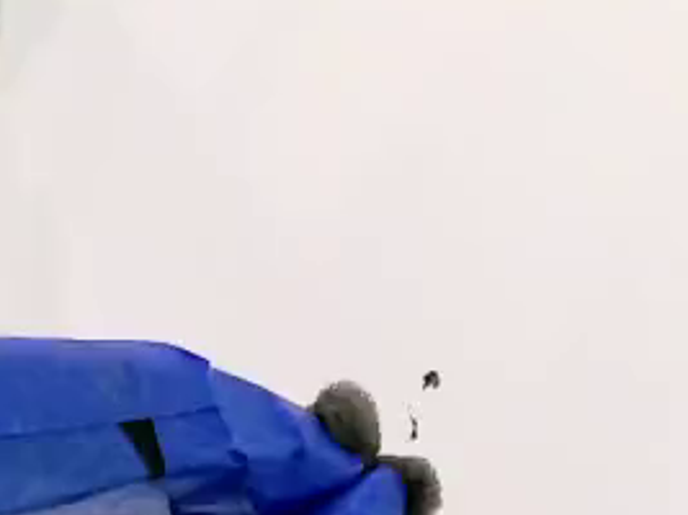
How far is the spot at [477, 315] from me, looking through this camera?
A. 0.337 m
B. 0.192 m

B

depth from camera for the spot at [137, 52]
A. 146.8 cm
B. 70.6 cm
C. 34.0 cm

C

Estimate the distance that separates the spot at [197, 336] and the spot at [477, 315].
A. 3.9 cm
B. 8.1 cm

B

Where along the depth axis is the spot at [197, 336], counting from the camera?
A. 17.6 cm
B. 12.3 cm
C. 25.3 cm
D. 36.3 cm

C

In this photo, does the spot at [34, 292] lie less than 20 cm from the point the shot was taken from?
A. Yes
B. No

B

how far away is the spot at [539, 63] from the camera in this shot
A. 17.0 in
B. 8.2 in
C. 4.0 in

B

